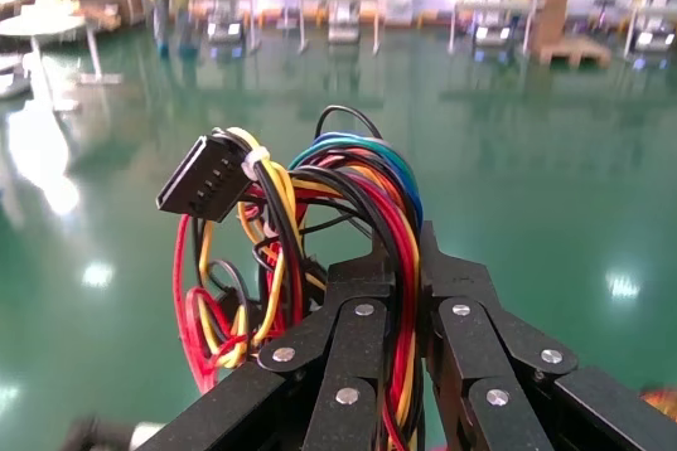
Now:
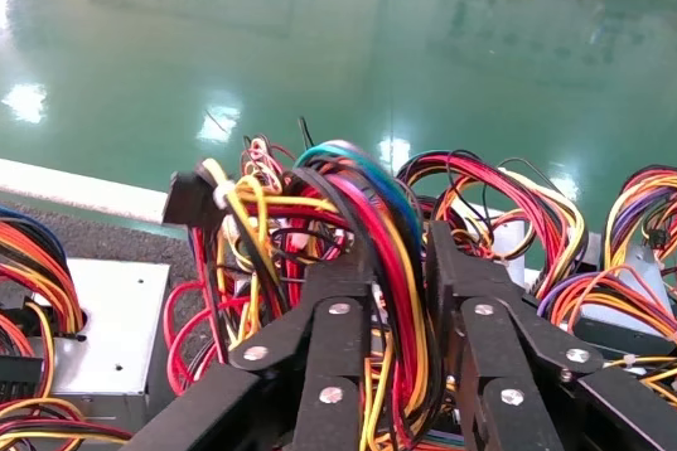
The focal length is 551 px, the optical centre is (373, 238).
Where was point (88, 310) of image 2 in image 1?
out of view
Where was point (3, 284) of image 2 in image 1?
out of view
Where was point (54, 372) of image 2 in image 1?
out of view
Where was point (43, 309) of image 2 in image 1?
out of view
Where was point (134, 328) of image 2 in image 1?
out of view
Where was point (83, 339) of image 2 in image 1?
out of view
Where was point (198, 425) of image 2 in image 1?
on the gripper
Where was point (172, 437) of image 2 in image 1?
on the gripper
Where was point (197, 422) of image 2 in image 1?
on the gripper
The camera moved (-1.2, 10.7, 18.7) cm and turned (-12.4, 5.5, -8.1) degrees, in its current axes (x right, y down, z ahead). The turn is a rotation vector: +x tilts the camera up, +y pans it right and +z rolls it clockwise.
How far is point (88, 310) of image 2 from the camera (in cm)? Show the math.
Same point in image 1: out of view, so can't triangulate
Depth ≈ 28.9 cm
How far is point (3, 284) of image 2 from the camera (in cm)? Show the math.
Same point in image 1: out of view, so can't triangulate
Depth ≈ 26.6 cm
